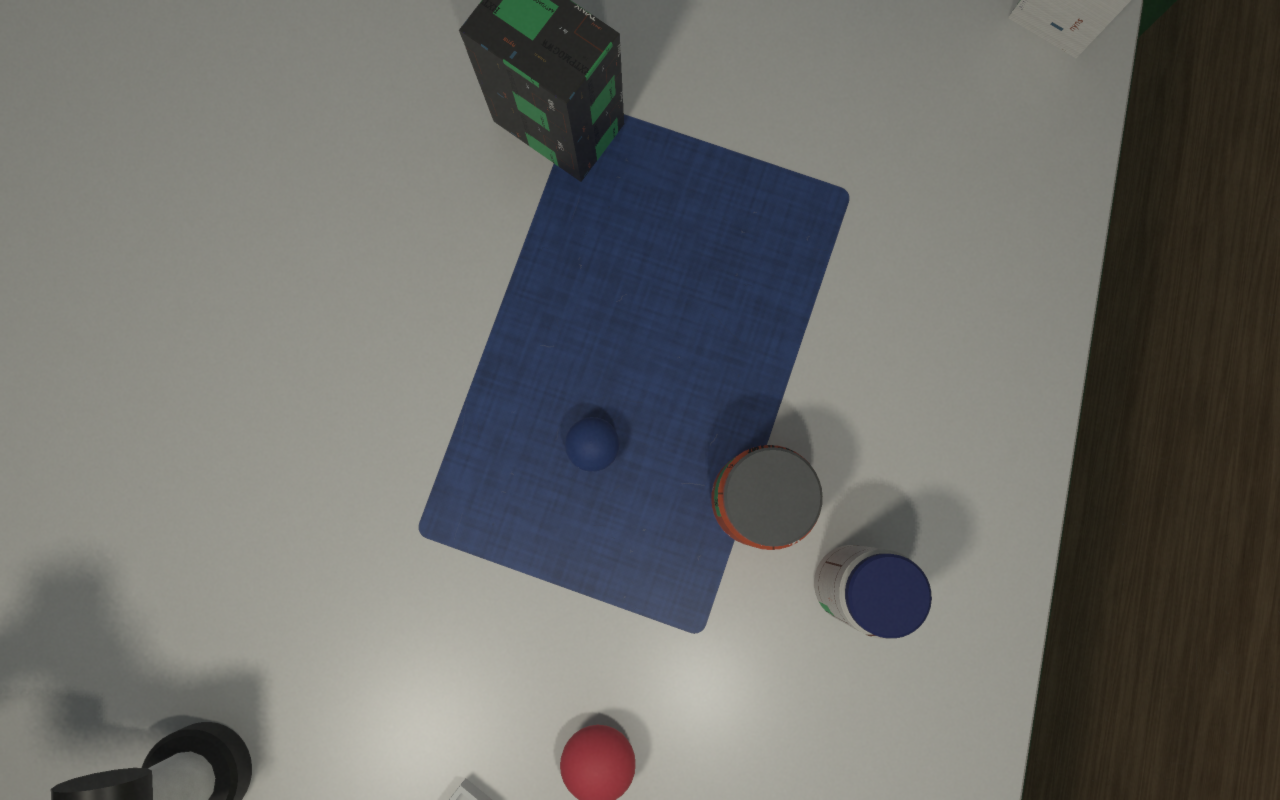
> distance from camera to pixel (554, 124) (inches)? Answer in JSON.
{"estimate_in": 28.6}
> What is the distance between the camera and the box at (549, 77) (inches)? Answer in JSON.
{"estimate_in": 26.4}
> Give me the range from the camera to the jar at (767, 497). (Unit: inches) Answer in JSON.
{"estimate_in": 27.6}
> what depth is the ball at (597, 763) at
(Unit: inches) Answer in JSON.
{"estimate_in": 28.3}
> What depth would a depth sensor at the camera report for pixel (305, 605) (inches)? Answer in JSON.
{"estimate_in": 31.0}
